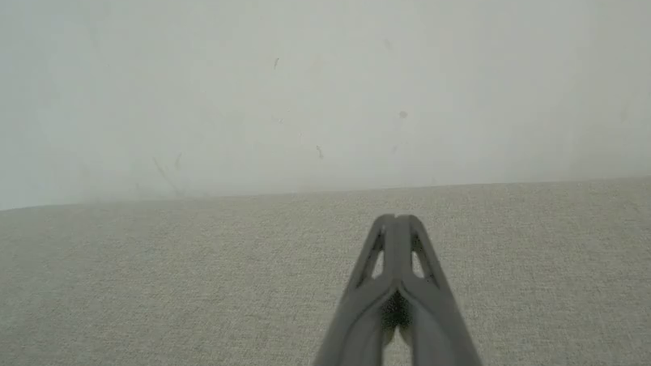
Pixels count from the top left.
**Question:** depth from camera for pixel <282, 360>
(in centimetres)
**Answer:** Approximately 24.3 centimetres.

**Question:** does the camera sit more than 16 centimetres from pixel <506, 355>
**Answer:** yes

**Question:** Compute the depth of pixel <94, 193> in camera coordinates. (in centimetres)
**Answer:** It's 74.8 centimetres away.

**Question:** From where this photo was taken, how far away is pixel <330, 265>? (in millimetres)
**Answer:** Depth: 313 millimetres.

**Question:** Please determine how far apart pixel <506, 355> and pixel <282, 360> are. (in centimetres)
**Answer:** The distance is about 12.8 centimetres.

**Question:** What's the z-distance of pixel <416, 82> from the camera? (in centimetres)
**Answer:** Its depth is about 48.3 centimetres.

